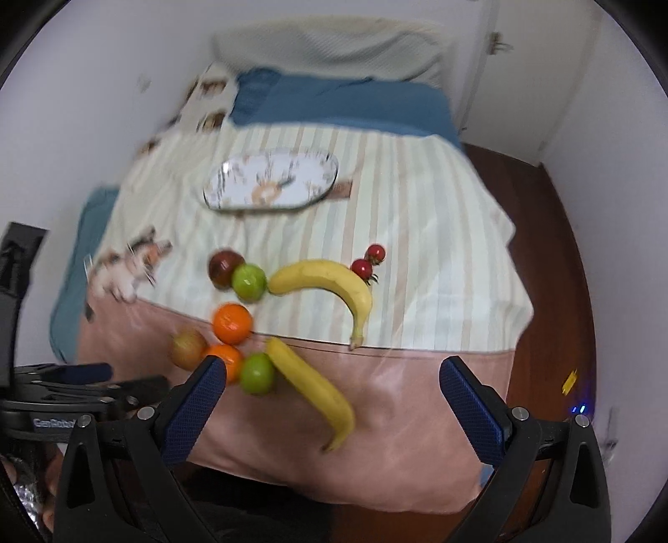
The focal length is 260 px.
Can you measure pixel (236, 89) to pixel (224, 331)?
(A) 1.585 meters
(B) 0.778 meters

A

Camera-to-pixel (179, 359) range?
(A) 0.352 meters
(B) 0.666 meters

A

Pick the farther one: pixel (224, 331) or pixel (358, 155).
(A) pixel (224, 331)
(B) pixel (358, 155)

B

